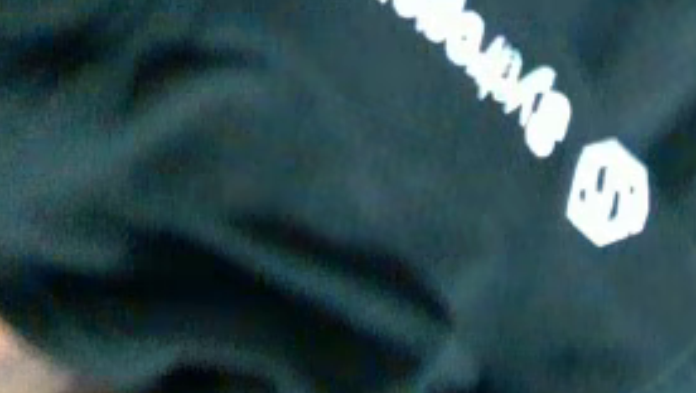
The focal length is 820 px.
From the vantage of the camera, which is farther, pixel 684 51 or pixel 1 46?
pixel 684 51

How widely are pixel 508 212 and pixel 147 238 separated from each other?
8.9cm

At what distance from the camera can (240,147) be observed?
20.4cm

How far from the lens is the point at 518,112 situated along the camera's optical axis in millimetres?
204

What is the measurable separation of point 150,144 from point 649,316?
0.132 meters

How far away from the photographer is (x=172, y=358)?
0.674ft

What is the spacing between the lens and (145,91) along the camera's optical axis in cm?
19.7

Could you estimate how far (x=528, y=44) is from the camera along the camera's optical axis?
207mm

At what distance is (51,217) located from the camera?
202 millimetres

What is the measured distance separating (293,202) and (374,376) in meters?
0.048

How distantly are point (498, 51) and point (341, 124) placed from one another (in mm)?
43

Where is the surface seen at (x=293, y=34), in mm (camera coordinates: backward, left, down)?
(-204, 12, -39)

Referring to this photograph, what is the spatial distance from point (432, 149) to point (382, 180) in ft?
0.048

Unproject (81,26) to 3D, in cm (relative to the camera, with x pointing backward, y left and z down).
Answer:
(-19.6, 5.9, -3.8)

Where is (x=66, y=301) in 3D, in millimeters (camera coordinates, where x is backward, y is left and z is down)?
(-208, 67, 26)

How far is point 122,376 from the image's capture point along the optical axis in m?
0.210

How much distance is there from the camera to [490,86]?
20.4cm

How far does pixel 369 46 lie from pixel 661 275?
0.097 m

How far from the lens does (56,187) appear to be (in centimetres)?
19.9

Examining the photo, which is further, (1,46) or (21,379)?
(21,379)
